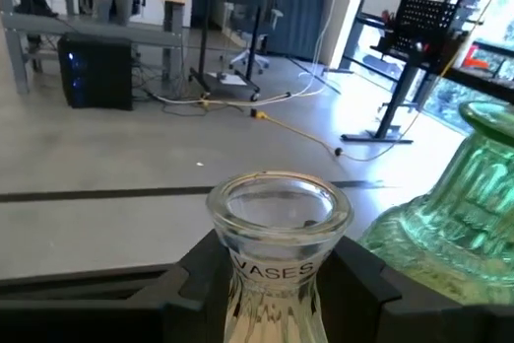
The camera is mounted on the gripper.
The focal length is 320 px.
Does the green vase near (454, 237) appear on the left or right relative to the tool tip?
Right.

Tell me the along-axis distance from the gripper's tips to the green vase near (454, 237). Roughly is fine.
1 cm.

